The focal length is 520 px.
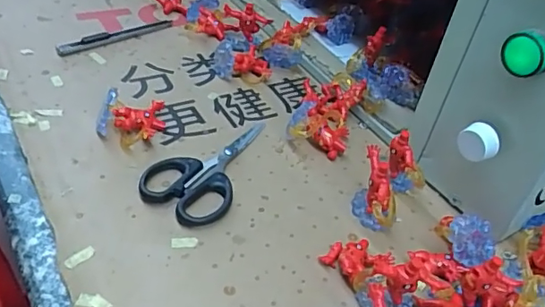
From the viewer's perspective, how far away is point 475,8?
34.7 cm

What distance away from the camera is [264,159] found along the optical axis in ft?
1.396

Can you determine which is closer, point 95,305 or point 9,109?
point 95,305

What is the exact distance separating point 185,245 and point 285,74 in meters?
0.242

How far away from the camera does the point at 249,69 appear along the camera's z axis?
1.669 ft

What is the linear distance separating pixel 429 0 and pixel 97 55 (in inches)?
13.41

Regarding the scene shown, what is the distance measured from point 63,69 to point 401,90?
1.020 feet

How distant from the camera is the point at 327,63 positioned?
1.712 ft

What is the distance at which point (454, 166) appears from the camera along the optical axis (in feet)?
1.340

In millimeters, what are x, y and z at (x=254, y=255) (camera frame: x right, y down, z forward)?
(-12, 67, 349)

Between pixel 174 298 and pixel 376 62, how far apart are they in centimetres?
31.6

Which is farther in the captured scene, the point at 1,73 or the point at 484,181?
the point at 1,73

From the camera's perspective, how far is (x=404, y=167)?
1.286ft

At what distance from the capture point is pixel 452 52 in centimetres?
38.2

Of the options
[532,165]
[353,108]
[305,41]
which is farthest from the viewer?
[305,41]

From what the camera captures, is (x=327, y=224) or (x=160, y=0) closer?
(x=327, y=224)

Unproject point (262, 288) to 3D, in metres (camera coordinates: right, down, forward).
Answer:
(-0.006, 0.085, 0.332)

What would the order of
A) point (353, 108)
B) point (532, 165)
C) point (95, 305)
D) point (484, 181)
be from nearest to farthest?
1. point (95, 305)
2. point (532, 165)
3. point (484, 181)
4. point (353, 108)

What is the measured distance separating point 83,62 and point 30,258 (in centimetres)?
22.1

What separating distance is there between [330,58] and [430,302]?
279 mm

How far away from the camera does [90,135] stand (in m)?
0.417

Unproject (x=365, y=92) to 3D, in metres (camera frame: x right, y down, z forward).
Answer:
(0.085, -0.056, 0.473)
